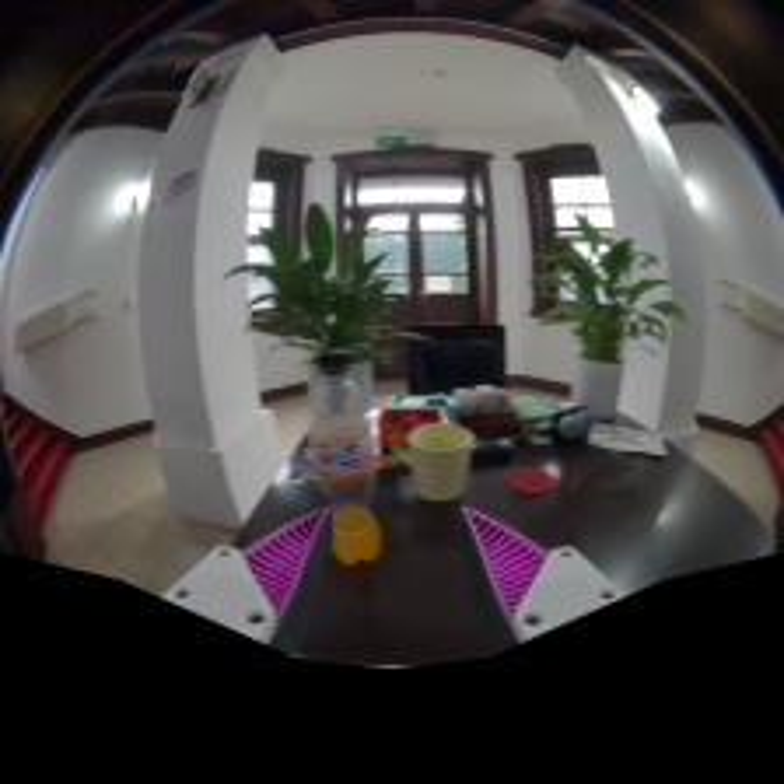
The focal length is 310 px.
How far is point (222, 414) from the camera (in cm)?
119.4
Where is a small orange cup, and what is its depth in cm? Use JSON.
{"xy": [355, 537], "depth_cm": 32.6}
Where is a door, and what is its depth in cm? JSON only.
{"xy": [428, 246], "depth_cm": 330.4}
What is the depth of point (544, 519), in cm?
39.3
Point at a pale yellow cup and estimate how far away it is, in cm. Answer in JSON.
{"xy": [439, 460], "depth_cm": 41.4}
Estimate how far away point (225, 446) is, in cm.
118.1
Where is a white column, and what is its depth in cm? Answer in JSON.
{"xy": [211, 281], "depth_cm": 104.5}
